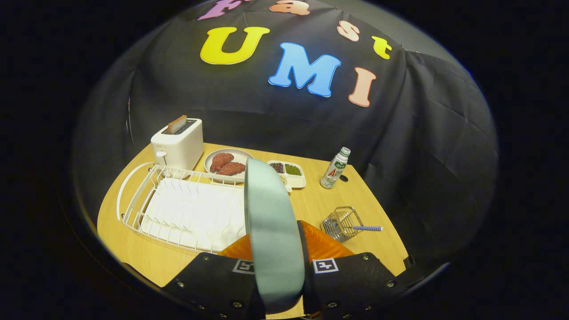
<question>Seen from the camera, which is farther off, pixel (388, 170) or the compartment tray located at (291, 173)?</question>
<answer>pixel (388, 170)</answer>
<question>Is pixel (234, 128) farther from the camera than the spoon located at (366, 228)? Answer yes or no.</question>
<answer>yes</answer>
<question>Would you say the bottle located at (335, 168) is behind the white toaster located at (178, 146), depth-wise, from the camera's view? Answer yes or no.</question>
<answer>yes</answer>
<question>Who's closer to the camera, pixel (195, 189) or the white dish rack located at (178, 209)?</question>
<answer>white dish rack located at (178, 209)</answer>
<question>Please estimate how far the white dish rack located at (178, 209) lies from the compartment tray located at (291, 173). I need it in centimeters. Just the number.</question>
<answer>43.8</answer>
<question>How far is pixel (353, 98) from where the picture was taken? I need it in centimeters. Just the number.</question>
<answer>72.7</answer>
